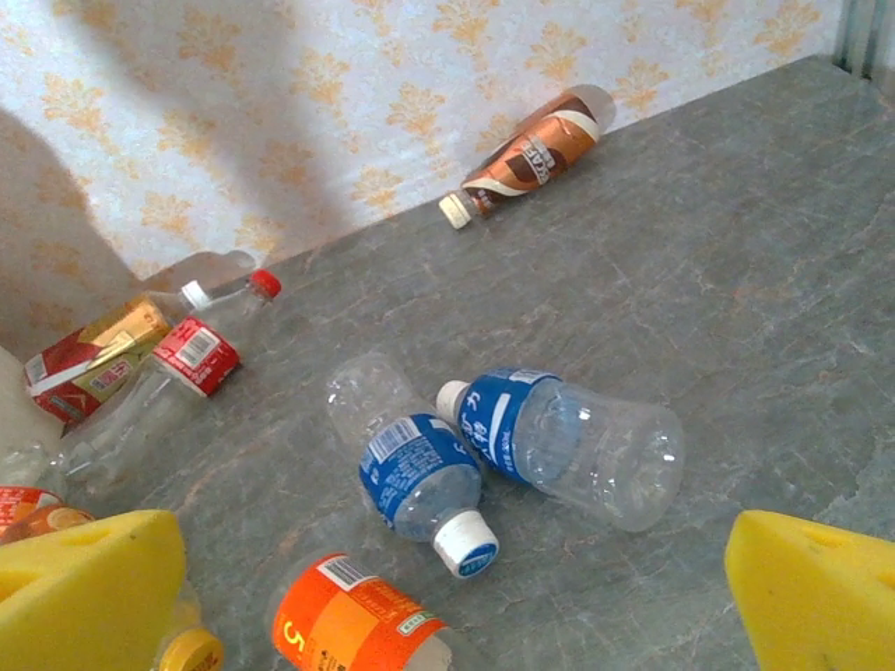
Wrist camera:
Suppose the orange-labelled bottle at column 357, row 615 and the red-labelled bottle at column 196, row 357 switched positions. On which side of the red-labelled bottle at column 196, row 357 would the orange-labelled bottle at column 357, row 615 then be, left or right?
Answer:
Left.
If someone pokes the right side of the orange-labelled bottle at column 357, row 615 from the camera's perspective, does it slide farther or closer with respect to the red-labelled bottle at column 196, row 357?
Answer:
Closer.
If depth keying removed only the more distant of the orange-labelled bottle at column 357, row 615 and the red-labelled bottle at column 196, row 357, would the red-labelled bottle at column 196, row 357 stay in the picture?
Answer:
No.
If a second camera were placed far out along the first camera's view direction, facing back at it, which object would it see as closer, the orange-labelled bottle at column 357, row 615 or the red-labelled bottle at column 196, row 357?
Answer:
The red-labelled bottle.
